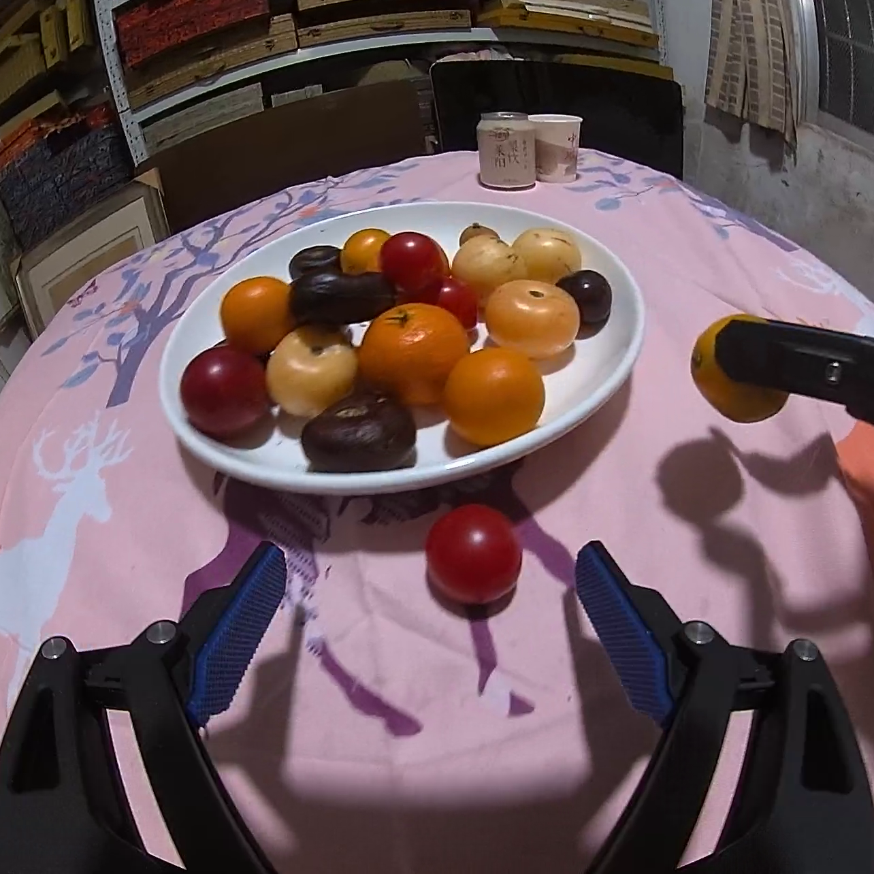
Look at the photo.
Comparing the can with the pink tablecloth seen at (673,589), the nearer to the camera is the pink tablecloth.
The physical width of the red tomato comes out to 1.1 in.
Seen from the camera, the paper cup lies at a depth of 15.2 in.
